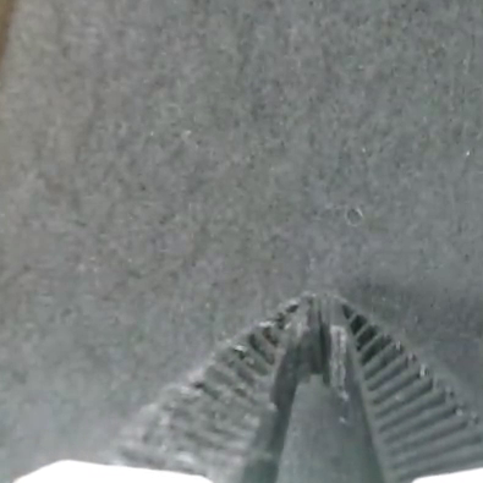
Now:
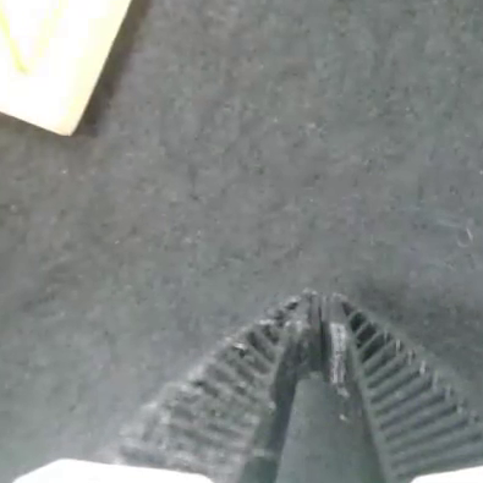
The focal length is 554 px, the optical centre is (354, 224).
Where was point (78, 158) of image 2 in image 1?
out of view
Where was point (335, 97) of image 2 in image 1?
[207, 100]
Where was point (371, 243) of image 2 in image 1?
[266, 239]
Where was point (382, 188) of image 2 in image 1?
[268, 183]
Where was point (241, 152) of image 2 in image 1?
[121, 171]
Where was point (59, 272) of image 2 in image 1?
out of view
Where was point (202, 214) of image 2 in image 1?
[92, 240]
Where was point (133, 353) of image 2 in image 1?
[47, 389]
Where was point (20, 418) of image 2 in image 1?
out of view
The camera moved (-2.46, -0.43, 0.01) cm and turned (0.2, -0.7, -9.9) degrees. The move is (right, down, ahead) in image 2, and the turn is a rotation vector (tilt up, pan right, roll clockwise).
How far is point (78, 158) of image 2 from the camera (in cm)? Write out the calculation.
In image 1: out of view, so can't triangulate
Depth ≈ 13.7 cm
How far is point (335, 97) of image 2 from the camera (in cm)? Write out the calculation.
In image 1: (207, 100)
Lens distortion: small
Corrected for the turn = (207, 100) rotated by (-0.2, 0.7, 9.9) degrees = (238, 80)
Parallax in x = 238 - 335 = -97 px
Pixels from centre = 238 - 354 = -116 px
Depth = (focal length · move right - pixels from centre · move ahead) / parallax = (554 · (-2.46) - (-116) · 0.01) / (-97) = (-1362.84 - (-1.16)) / (-97) = -1361.68 / (-97) = 14.0 cm
